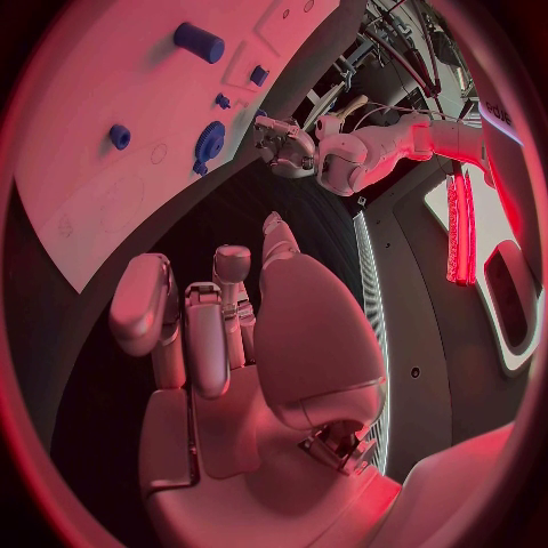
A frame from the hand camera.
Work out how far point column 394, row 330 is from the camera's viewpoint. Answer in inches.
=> 49.5
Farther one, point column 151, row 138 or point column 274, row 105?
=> point column 274, row 105
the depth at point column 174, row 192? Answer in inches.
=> 8.7
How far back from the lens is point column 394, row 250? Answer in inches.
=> 66.2
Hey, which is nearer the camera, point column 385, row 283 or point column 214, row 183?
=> point column 214, row 183
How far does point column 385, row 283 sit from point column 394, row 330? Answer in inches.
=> 20.7
